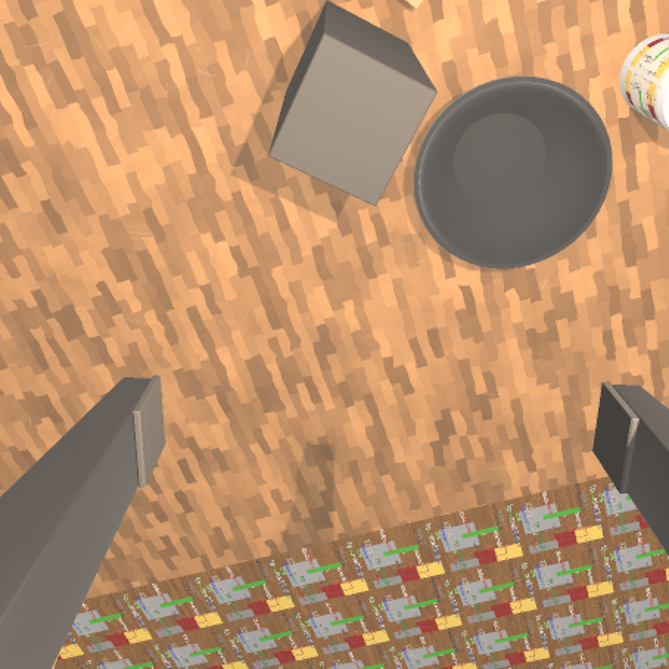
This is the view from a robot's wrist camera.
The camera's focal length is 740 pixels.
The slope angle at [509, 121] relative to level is 1°.
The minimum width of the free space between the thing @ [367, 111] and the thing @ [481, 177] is 0.038 meters.
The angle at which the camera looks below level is 61°.
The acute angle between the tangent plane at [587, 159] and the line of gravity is 32°.
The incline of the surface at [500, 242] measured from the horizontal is 57°.
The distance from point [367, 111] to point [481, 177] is 0.251 meters.
